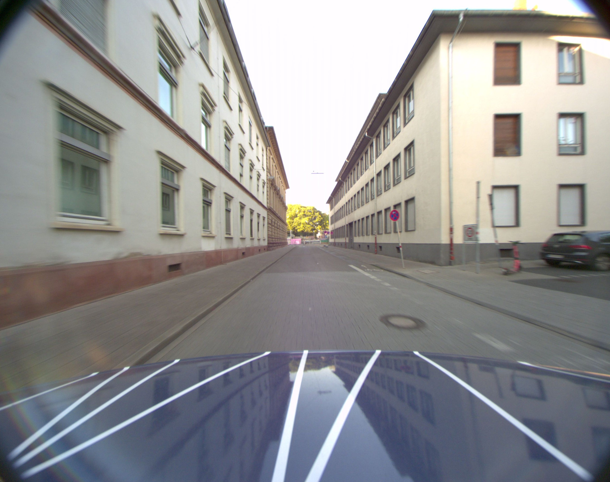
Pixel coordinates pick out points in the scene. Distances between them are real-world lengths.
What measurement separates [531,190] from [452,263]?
5.23 metres

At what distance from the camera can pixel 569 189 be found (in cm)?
1062

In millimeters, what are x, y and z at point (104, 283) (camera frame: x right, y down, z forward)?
(-4797, 956, 5095)

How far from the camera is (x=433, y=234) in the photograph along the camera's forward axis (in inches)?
435

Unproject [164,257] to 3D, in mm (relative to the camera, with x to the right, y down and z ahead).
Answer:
(-4908, 471, 7410)

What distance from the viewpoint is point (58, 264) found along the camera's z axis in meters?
4.22

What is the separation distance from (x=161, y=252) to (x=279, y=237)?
32708 millimetres

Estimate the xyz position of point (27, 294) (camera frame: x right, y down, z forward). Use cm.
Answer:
(-480, 87, 369)

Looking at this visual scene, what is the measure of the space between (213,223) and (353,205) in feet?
70.2

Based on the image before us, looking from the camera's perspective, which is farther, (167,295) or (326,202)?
(326,202)

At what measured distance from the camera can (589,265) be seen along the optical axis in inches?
302

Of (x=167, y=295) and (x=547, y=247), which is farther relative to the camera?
(x=547, y=247)

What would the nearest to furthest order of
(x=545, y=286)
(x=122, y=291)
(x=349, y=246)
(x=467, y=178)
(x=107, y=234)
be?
(x=107, y=234)
(x=122, y=291)
(x=545, y=286)
(x=467, y=178)
(x=349, y=246)

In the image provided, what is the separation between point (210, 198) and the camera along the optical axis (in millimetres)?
11281

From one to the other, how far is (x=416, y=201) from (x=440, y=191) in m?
2.23

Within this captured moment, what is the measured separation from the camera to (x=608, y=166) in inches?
411

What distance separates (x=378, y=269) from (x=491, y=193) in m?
6.50

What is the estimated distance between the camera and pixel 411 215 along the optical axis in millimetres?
13693

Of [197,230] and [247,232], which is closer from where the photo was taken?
[197,230]

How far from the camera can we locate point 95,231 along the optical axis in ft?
16.6

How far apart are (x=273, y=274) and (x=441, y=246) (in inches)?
330

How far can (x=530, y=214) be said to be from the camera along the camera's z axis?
10.4 metres

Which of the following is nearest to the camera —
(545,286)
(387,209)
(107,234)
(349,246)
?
(107,234)
